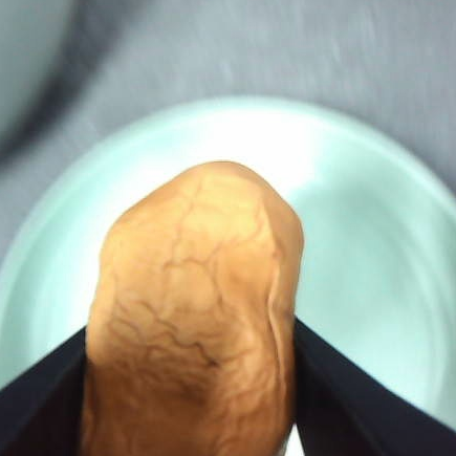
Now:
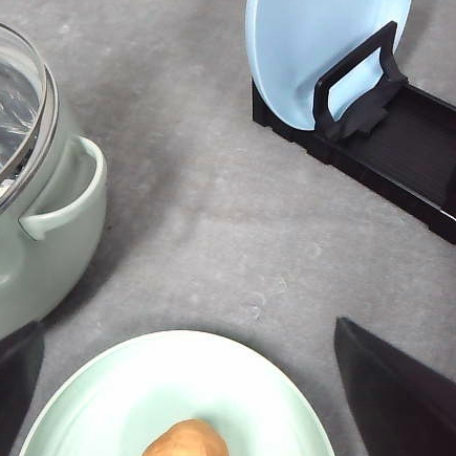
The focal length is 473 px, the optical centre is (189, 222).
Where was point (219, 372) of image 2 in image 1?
[271, 156]
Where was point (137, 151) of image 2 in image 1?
out of view
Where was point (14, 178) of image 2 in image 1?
out of view
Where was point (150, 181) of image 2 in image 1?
out of view
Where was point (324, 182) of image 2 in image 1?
out of view
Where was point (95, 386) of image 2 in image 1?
[91, 202]
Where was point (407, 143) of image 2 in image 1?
out of view
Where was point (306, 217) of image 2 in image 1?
out of view
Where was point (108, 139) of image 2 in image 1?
out of view
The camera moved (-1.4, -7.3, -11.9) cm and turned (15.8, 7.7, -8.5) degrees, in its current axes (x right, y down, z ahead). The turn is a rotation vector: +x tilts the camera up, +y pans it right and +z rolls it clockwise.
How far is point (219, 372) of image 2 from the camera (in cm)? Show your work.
Match in image 1: (271, 156)
Lens distortion: small
Corrected for the turn = (271, 156) rotated by (-15.8, -7.7, 8.5) degrees = (206, 295)
Disparity in y = 295 - 372 = -77 px
Pixels from centre = 295 - 222 = 73 px
Depth = (focal length * move down - pixels from centre * move ahead) / disparity = (473 * (-7.3) - 73 * (-11.9)) / (-77) = (-3452.9 - (-868.7)) / (-77) = -2584.2 / (-77) = 33.6 cm
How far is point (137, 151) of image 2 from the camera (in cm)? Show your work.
Match in image 1: out of view, so can't triangulate
Estimated depth: about 47.3 cm
